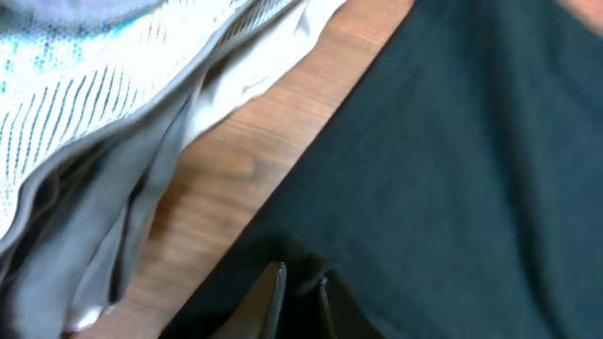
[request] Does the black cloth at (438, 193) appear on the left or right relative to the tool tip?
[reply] Hmm, right.
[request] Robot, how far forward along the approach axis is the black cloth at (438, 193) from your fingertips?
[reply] 0.077 metres in the pointing direction.
